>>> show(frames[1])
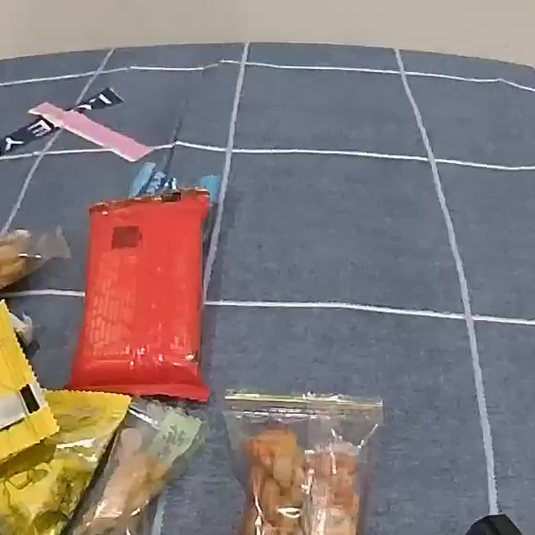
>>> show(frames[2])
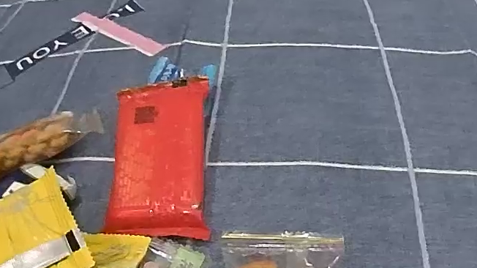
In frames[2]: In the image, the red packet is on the left.
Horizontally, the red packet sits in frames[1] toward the left.
